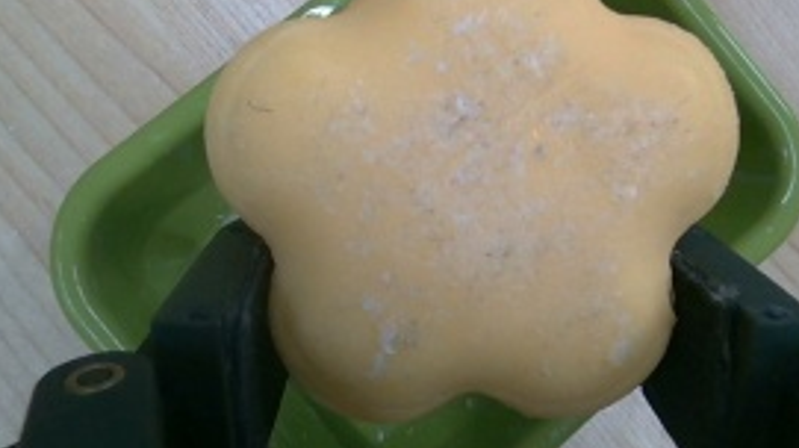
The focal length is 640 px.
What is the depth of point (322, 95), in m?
0.07
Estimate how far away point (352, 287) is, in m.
0.07
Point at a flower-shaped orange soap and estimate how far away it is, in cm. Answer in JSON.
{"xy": [470, 134], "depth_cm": 6.9}
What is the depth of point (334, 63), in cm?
6.8
